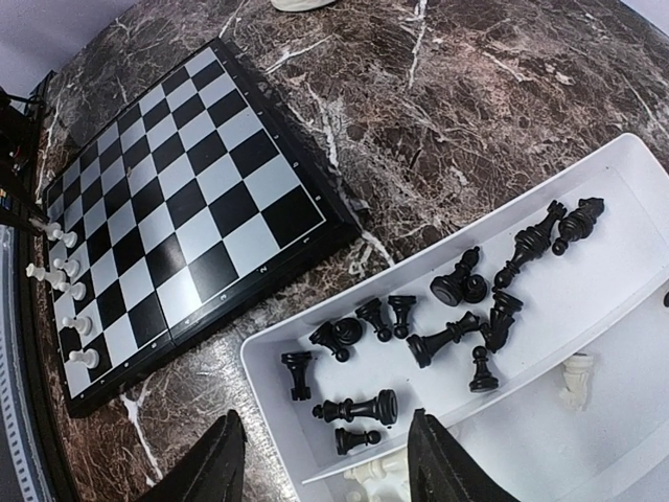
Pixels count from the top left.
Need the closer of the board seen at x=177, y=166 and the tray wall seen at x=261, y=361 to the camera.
The tray wall

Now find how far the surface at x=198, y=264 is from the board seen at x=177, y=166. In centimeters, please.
9.2 cm

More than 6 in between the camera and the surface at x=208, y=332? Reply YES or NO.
YES

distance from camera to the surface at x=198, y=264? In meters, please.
0.231 m

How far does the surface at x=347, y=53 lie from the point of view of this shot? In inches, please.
11.0 in

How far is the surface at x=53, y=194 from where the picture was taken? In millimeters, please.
329 mm

